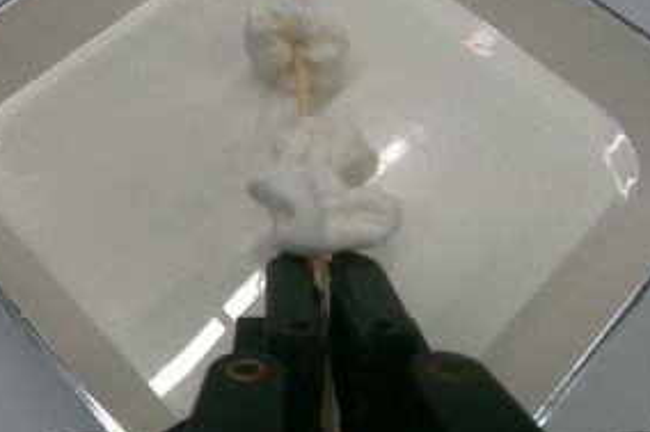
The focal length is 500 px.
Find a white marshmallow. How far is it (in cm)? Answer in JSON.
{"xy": [287, 19], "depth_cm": 11.9}
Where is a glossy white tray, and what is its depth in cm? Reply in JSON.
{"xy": [90, 117], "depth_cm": 13.0}
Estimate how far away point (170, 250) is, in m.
0.119
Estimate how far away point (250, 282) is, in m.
0.117
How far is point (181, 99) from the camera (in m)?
0.132
